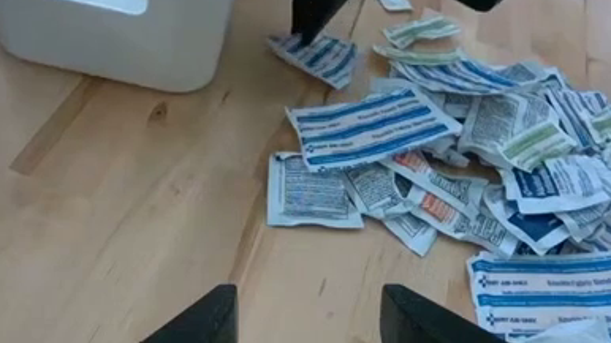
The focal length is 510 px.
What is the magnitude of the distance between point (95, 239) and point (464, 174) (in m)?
0.20

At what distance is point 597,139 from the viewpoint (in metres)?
0.32

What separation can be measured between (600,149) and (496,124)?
7.1cm

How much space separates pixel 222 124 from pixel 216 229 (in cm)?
6.9

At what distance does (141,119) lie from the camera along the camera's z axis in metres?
0.27

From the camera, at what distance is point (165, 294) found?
20.5cm

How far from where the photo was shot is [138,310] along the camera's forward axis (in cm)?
19.7

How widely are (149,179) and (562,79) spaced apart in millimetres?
282

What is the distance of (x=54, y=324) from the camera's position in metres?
0.18

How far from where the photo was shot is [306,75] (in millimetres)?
324

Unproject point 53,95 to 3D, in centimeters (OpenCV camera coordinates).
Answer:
(-13.0, -3.9, 25.8)

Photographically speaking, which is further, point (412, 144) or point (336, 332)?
point (412, 144)

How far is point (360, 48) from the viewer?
0.35 metres

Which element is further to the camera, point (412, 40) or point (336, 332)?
point (412, 40)

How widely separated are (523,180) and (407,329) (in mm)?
214

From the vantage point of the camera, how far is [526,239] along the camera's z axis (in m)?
0.26

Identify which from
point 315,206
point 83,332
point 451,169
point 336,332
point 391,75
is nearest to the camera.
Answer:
point 83,332

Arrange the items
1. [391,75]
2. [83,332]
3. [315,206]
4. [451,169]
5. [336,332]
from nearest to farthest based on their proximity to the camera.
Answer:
1. [83,332]
2. [336,332]
3. [315,206]
4. [451,169]
5. [391,75]

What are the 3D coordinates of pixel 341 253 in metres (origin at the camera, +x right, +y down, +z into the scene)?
(0.016, 0.039, 0.242)

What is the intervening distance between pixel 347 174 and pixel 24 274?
157mm

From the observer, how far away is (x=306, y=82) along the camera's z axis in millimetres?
318

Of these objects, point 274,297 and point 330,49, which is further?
point 330,49

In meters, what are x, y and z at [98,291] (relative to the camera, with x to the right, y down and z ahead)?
(-0.083, 0.048, 0.198)
